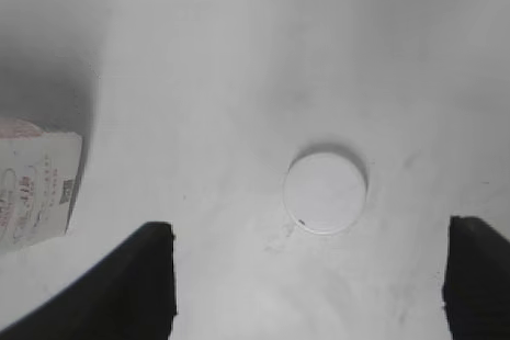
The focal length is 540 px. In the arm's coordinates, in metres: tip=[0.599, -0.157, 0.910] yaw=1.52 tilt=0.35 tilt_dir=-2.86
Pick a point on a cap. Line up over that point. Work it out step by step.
Cap: at (326, 193)
Spot straight below the gripper: (338, 173)
Offset right in the picture ≈ -0.005 m
Offset up in the picture ≈ -0.010 m
Picture right, in the arm's axes = (cos(yaw), sin(yaw)) = (cos(1.52), sin(1.52)) = (0.051, 0.999)
Picture up, in the arm's axes = (-sin(yaw), cos(yaw)) = (-0.999, 0.051)
Move = offset right × picture right + offset up × picture up = -0.005 × (0.051, 0.999) + (-0.010) × (-0.999, 0.051) = (0.010, -0.006) m
New position = tip + move = (0.599, -0.157) + (0.010, -0.006) = (0.609, -0.163) m
Distance to move = √(0.010² + (-0.006)²) = 0.012 m
Lined up before moving (within 0.02 m)? 0.012 < 0.02, so yes
